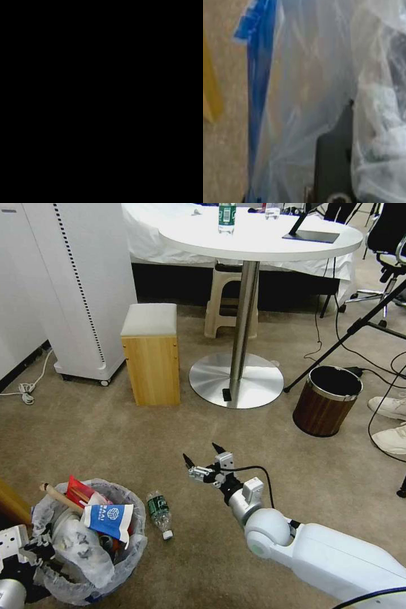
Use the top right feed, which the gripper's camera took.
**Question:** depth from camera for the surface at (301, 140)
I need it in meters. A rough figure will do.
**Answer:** That's 0.15 m.

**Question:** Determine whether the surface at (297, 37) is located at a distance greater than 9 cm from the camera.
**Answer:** Yep

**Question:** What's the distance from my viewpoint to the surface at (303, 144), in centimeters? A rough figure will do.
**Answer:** Roughly 15 cm.

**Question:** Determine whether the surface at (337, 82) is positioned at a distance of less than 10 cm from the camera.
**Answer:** Nope

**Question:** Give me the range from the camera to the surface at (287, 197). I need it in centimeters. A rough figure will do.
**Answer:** Roughly 16 cm from the viewpoint.

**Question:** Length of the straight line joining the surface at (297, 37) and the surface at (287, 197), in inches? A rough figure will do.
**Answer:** Somewhere around 2 in.

